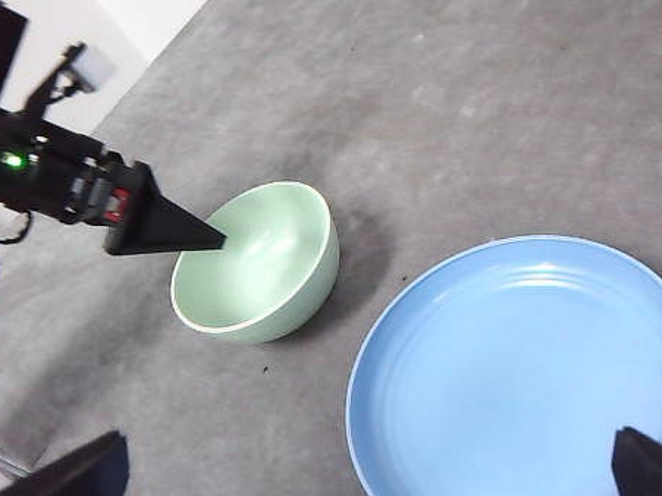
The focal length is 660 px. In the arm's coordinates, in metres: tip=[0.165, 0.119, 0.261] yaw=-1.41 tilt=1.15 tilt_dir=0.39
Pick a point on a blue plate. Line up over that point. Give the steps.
Blue plate: pixel (526, 399)
Spot straight below the gripper: below the image
Offset right in the image ≈ -0.017 m
Offset up in the image ≈ 0.145 m
Image right, in the arm's axes = (cos(yaw), sin(yaw)) = (cos(-1.41), sin(-1.41)) = (0.160, -0.987)
Image up, in the arm's axes = (-sin(yaw), cos(yaw)) = (0.987, 0.160)
Move = offset right × image right + offset up × image up = -0.017 × (0.160, -0.987) + 0.145 × (0.987, 0.160) = (0.140, 0.040) m
Goal = tip + move = (0.165, 0.119) + (0.140, 0.040) = (0.305, 0.159) m
Distance to move = √(0.140² + 0.040²) = 0.146 m
Lined up before moving (within 0.02 m)? 0.146 ≥ 0.02, so no
